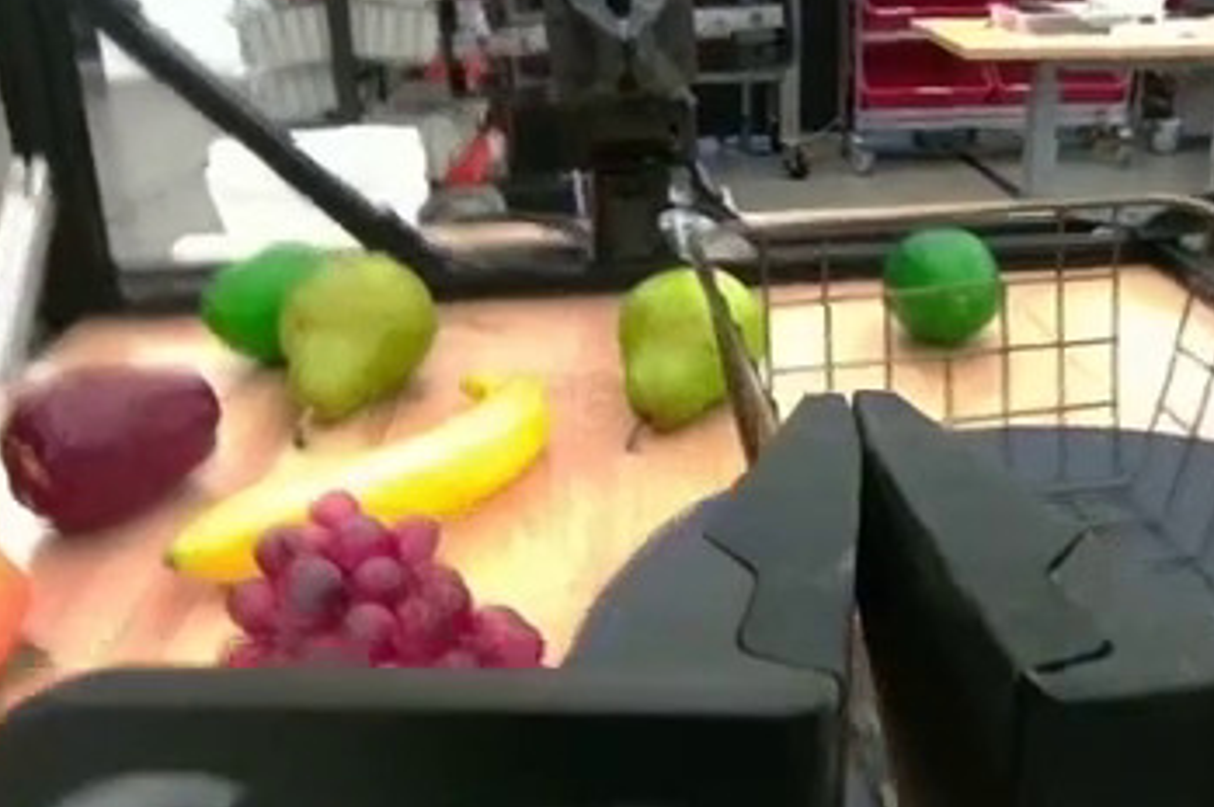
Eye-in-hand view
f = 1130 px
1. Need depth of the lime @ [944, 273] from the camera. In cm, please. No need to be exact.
63
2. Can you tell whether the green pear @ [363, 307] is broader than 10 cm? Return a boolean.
False
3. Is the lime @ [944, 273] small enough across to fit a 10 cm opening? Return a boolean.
True
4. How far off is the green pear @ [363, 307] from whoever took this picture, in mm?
580
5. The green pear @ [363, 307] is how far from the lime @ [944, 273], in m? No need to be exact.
0.31
